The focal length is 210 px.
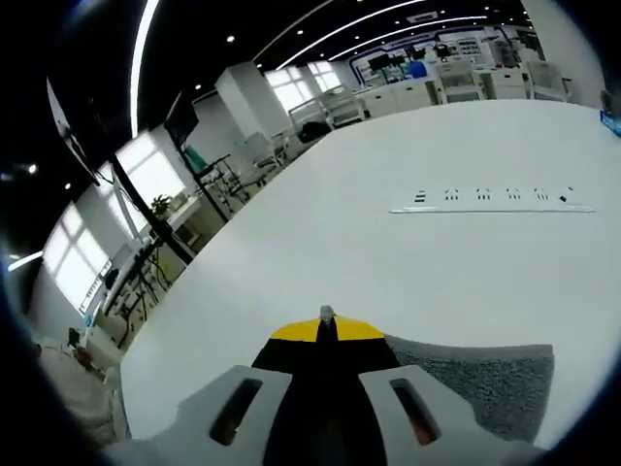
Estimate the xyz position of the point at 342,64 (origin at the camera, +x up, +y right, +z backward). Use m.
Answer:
(5.997, 0.780, -5.828)

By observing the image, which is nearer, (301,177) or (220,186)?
(301,177)

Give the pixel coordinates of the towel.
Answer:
(475, 379)

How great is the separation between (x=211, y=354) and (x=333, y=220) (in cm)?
24.9

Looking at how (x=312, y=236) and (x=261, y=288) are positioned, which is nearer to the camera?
(x=261, y=288)

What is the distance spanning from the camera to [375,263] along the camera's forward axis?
0.652ft

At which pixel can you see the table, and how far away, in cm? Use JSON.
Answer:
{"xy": [408, 252], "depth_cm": 18.8}

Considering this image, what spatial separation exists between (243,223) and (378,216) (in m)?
0.340

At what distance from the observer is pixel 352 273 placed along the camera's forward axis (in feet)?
0.668

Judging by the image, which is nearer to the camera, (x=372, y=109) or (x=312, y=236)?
(x=312, y=236)

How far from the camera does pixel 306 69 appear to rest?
16.932 feet

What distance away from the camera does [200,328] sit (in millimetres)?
236

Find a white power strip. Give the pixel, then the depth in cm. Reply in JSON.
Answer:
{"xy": [492, 199], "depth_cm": 17.4}

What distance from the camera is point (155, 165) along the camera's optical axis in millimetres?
3195

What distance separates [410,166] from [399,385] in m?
0.333

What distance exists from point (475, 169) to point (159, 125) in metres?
5.310

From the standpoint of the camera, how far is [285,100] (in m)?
4.787

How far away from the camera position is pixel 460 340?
4.01 inches

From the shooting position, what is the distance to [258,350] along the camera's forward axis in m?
0.173

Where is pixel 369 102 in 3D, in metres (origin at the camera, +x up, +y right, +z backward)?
(1.541, 0.598, -2.164)
